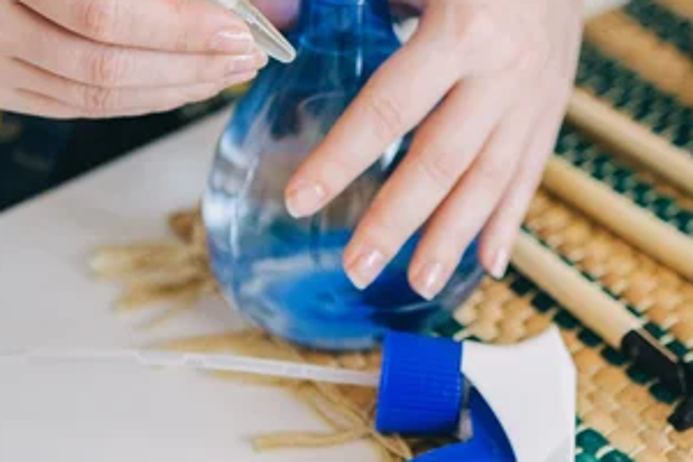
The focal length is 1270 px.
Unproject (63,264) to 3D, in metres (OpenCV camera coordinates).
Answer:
(-0.14, 0.02, 0.68)

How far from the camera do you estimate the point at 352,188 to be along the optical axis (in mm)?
571

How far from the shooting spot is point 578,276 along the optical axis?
62cm

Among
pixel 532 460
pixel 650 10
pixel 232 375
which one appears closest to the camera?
pixel 532 460

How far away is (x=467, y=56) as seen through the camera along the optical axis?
1.87 feet

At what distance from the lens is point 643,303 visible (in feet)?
2.06

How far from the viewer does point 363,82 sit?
57cm

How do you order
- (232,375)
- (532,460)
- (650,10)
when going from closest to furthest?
(532,460), (232,375), (650,10)

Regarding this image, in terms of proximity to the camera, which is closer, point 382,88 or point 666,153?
point 382,88

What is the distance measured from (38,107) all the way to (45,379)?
0.43ft

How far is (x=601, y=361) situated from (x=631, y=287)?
6 centimetres

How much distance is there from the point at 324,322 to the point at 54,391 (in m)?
0.13

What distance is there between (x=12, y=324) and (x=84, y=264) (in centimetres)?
5

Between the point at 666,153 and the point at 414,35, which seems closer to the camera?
the point at 414,35

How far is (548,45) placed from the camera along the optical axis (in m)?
0.62

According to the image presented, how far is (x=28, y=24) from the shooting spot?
51 centimetres

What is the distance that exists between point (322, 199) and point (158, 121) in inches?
12.1

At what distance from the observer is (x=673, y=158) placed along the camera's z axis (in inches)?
26.9

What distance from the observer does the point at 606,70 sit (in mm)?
778

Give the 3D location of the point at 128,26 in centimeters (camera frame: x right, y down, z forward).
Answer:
(-8, -8, 48)

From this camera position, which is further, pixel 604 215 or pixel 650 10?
pixel 650 10

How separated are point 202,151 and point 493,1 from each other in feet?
0.74

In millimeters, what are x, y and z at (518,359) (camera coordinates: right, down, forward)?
(74, 55, 548)
